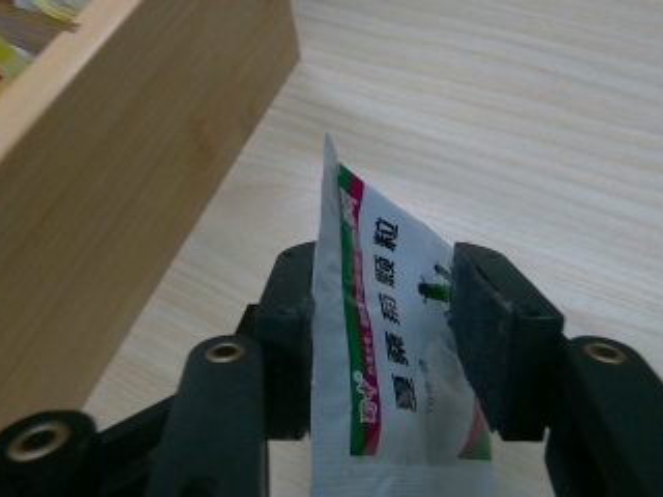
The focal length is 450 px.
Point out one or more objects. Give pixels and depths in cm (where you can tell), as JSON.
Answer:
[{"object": "white sachet", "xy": [380, 342]}, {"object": "box wall", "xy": [65, 208], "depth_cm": 11.3}]

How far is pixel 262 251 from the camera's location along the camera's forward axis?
16.2 centimetres

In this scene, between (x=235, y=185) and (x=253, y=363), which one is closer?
(x=253, y=363)

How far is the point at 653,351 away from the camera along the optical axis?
0.443 feet

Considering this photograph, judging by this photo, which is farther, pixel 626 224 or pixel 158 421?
pixel 626 224

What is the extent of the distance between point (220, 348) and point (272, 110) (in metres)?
0.141

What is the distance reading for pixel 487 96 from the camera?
0.184 metres

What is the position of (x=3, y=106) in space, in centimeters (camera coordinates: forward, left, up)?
(9.9, 7.1, 3.1)

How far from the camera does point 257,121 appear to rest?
0.187 m

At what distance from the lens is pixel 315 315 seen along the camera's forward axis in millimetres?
80

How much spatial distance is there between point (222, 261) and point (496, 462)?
0.108 meters

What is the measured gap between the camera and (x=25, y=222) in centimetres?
10.4

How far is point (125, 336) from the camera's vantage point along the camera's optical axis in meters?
0.152

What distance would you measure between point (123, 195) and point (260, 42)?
8.0 centimetres

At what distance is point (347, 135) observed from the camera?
0.182m

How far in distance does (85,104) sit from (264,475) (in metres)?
0.098

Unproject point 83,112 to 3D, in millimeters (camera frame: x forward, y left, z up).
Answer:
(108, 59, 32)
